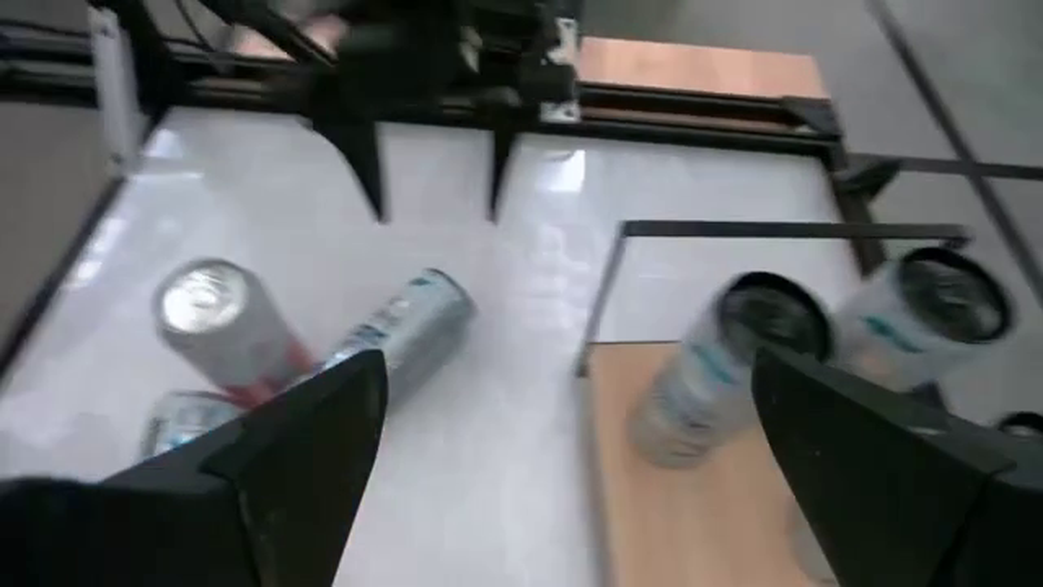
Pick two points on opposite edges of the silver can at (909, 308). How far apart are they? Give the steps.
True size ≈ 5.8 cm
Endpoints: (885, 265), (945, 371)
Size in pixels = √((945 − 885)² + (371 − 265)²) = 122 px
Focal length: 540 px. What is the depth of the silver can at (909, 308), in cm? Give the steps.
Distance = focal length × true size ÷ size in pixels = 540 × 5.8 ÷ 122 = 25.7 cm
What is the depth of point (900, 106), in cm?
189.9
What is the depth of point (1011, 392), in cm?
134.4
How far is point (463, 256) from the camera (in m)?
0.496
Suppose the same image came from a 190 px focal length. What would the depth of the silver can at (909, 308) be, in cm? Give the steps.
Distance = focal length × true size ÷ size in pixels = 190 × 5.8 ÷ 122 = 9.0 cm
